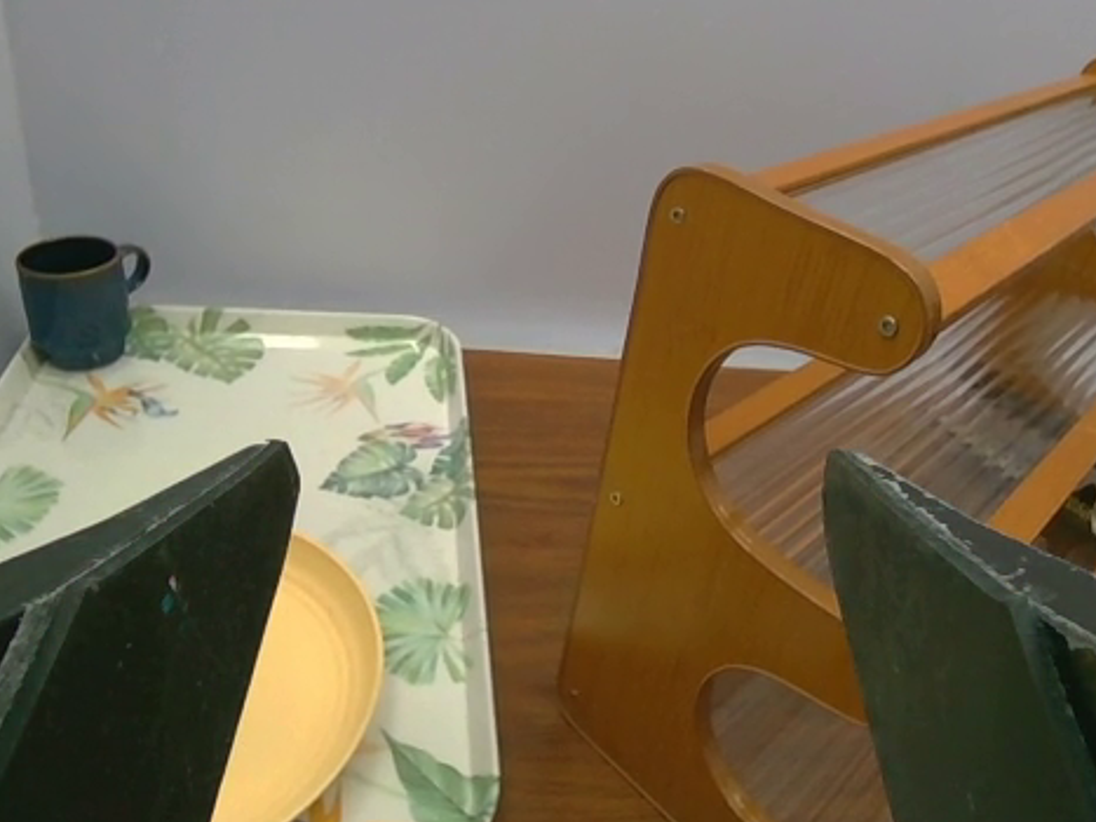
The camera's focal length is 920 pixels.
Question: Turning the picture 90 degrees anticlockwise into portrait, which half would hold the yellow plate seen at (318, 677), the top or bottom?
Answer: bottom

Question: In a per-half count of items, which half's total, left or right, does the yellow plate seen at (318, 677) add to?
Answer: left

